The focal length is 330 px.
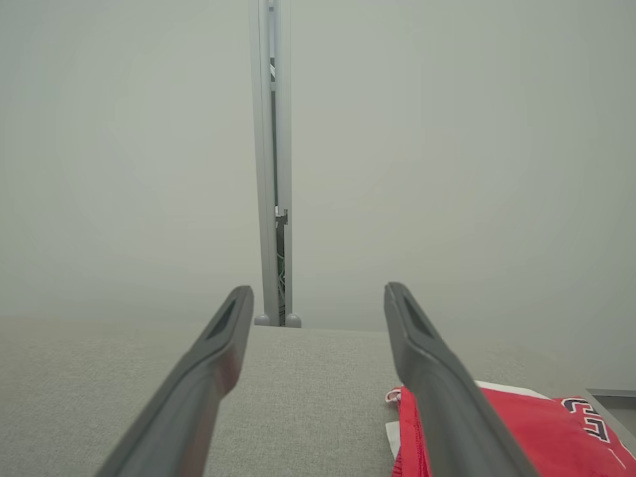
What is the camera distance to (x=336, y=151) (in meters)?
0.71

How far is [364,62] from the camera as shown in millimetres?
675

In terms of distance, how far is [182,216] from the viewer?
29.66 inches

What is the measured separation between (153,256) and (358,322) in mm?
515

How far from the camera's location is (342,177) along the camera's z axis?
722mm

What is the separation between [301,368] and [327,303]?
1.296 feet

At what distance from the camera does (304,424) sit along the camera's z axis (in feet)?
1.00

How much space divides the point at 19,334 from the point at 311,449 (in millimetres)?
483

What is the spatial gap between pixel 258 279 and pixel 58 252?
490 millimetres

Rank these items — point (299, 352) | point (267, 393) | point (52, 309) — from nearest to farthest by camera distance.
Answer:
1. point (267, 393)
2. point (299, 352)
3. point (52, 309)

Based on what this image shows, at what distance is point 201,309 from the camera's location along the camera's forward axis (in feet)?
2.61

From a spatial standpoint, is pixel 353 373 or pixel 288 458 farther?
pixel 353 373

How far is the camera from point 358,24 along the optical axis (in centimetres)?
66.0

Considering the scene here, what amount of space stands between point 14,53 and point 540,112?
1.08 m

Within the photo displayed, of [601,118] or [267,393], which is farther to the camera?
[601,118]

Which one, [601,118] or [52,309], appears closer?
[601,118]

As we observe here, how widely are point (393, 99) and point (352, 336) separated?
48.5cm

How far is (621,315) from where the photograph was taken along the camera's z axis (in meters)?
0.72

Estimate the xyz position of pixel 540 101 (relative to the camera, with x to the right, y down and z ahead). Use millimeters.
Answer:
(437, -269, 657)

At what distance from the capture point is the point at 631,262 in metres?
0.69

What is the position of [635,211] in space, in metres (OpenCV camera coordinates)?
(0.663, -0.058, 0.675)

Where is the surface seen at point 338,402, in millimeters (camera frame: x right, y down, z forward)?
(22, 175, 336)

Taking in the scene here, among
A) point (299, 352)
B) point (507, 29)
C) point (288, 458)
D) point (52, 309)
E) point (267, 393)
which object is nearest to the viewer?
point (288, 458)
